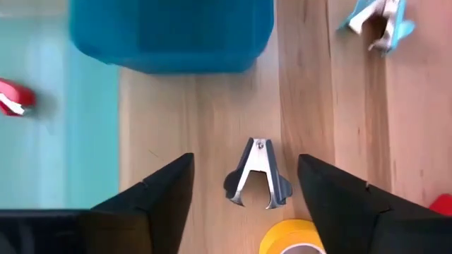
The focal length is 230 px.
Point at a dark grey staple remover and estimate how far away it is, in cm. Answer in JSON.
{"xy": [258, 161], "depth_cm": 18.0}
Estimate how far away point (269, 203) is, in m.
0.176
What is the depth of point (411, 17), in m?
0.190
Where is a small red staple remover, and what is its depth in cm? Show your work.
Pixel: (18, 97)
Edge pixels: (18, 85), (18, 116)
Apparent size = 116 - 85 = 31 px
True size ≈ 2.8 cm
Distance from the camera = focal length * true size / apparent size = 230 * 2.8 / 31 = 20.8 cm
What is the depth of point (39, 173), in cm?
21.2
